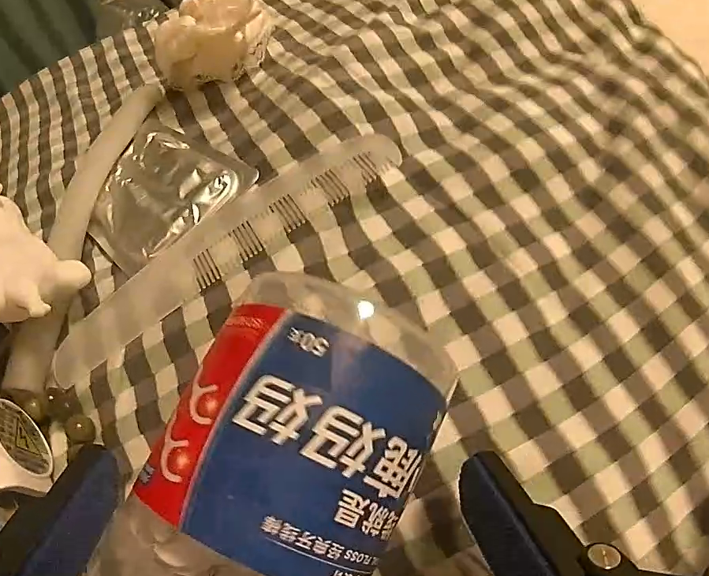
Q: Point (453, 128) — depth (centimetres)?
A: 19.0cm.
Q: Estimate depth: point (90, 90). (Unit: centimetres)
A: 27.4cm.
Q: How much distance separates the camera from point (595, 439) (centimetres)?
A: 12.0cm.
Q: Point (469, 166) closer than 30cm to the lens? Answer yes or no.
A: Yes.
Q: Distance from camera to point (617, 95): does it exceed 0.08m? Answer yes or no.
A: Yes.
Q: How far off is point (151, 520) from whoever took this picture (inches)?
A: 3.0in.
